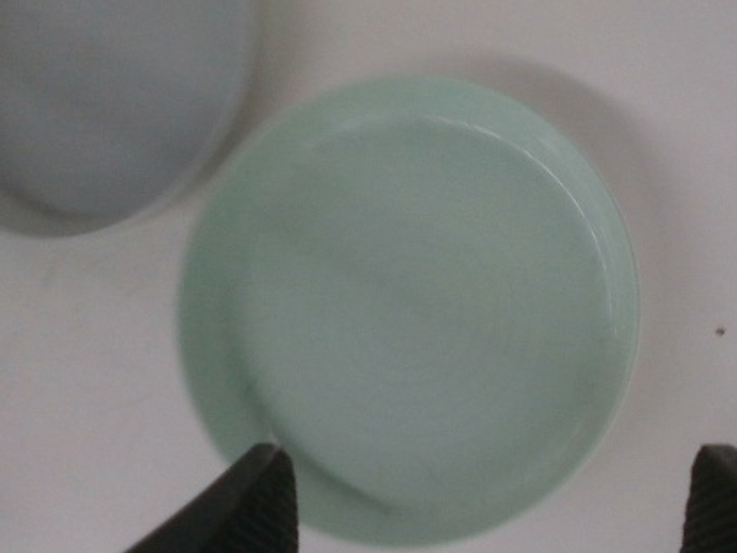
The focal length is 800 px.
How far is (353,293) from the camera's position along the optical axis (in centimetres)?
33.1

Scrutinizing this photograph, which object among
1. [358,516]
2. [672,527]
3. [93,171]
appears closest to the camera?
[672,527]

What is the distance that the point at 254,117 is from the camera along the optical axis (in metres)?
0.360

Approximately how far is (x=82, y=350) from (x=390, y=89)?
0.184 metres

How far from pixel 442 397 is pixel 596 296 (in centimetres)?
7.2

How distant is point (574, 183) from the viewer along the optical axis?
305mm

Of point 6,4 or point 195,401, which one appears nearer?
point 195,401

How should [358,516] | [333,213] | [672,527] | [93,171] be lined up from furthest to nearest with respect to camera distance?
[93,171] > [333,213] > [358,516] > [672,527]

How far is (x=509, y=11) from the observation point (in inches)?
12.68

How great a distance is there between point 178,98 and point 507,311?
18.1 centimetres

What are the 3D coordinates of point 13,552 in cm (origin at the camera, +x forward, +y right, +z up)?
(37.5, -15.9, -12.4)

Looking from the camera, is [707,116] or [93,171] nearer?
[707,116]

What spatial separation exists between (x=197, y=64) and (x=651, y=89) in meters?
0.200

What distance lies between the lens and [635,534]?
11.37 inches

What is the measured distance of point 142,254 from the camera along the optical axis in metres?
0.375

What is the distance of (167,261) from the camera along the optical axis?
0.370m

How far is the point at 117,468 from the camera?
1.192 feet

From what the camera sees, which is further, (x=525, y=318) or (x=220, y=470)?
(x=220, y=470)

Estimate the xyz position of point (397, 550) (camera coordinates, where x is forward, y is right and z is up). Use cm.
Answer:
(29.4, 1.1, -10.1)

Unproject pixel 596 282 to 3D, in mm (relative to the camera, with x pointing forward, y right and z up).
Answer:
(299, 87, -2)

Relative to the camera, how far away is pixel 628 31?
311mm

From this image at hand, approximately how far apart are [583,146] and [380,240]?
9.0cm

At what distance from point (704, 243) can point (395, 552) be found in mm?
170
